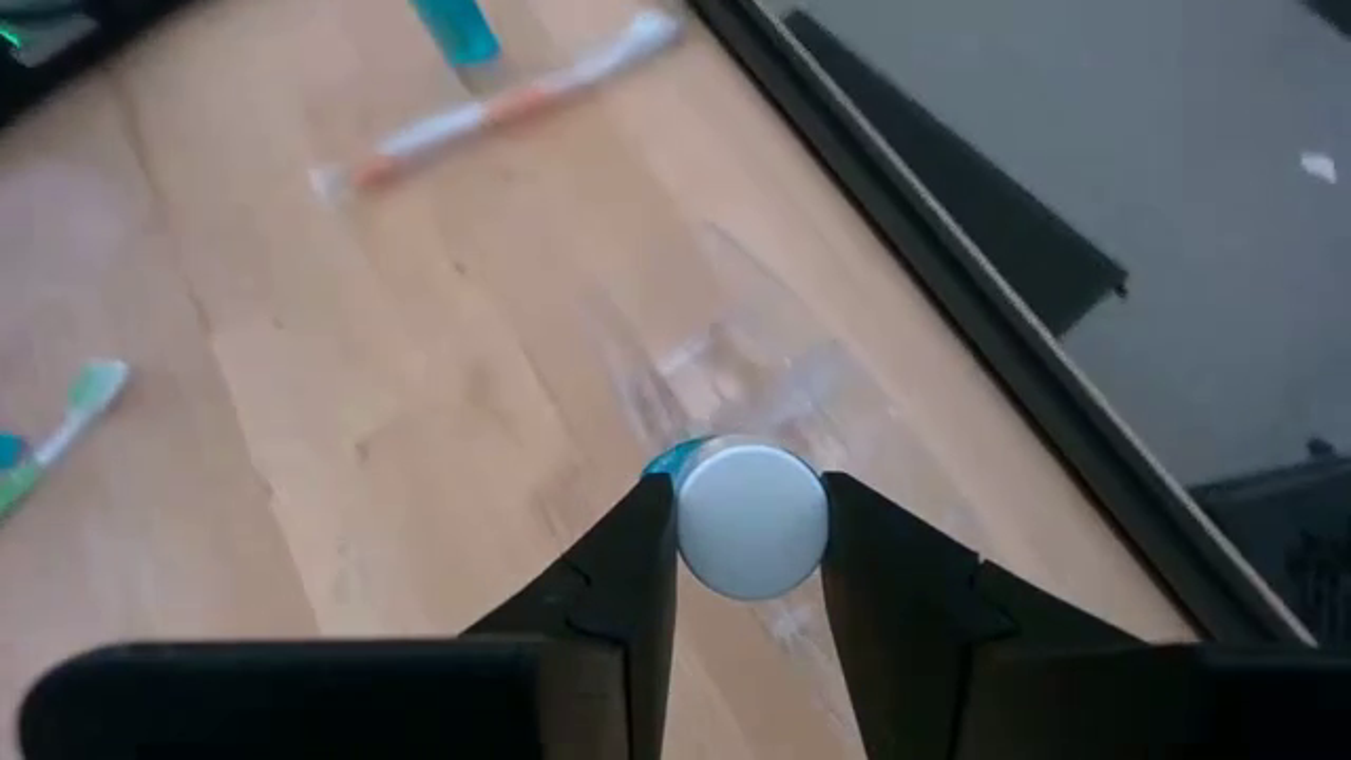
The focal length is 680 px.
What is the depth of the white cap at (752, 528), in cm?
9.6
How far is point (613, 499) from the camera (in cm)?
28.9
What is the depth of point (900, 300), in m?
0.29
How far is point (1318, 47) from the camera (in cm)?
105.6
